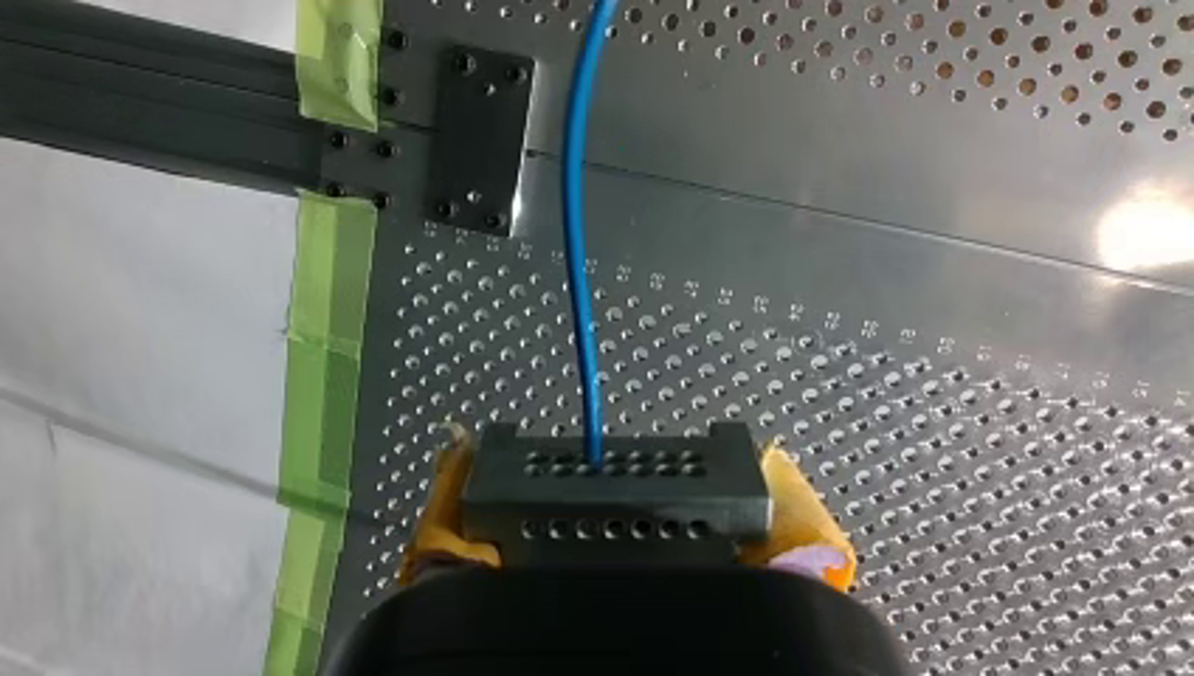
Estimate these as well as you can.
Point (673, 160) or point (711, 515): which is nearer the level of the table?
point (673, 160)
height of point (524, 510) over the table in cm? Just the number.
37.7
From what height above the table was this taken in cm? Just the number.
47.3
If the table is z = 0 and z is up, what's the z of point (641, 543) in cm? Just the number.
37.4
